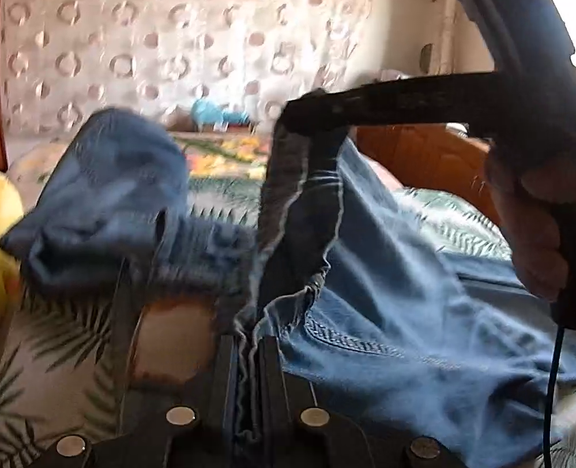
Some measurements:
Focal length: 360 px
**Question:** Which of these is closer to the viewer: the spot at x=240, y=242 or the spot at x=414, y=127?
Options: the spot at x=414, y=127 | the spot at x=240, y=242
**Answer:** the spot at x=240, y=242

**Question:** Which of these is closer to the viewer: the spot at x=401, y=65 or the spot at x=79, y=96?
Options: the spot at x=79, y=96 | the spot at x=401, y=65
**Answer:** the spot at x=79, y=96

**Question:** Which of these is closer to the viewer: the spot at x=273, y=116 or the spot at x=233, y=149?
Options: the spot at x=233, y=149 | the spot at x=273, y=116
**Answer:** the spot at x=233, y=149

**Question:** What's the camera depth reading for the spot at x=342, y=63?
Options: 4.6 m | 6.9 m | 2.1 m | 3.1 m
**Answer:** 2.1 m

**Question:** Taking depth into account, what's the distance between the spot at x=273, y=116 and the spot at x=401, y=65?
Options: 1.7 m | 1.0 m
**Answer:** 1.0 m

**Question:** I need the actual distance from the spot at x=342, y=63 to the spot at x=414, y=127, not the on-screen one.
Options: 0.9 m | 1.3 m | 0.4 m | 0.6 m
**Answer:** 0.6 m

